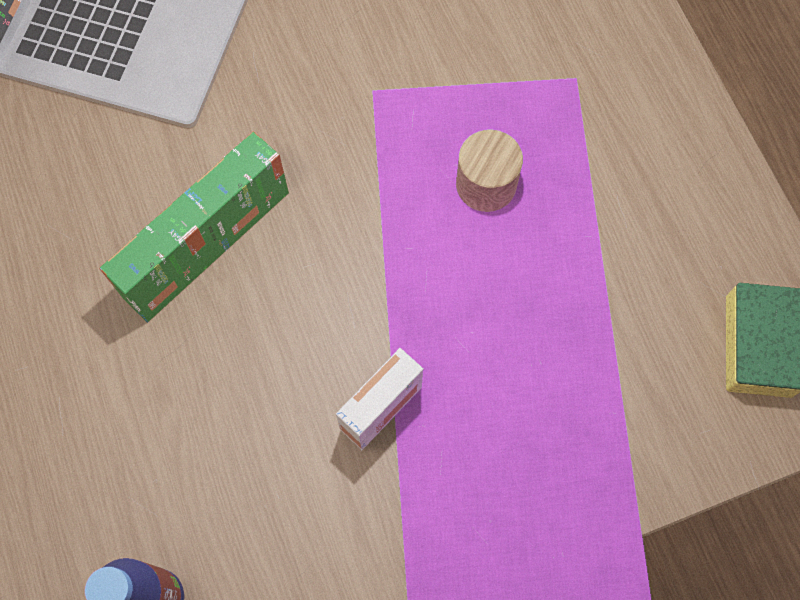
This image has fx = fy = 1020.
camera-to-pixel [124, 248] distance:
87 cm
deeper object, pixel [259, 45] vs pixel [113, 281]:
pixel [259, 45]
the cylinder located at [488, 170] z-depth:
92 cm
lens-to-box located at [380, 399] distance:
84 cm
distance between the cylinder located at [488, 170] and pixel [217, 498]:
38 cm
pixel [217, 498] depth (from camera):
89 cm
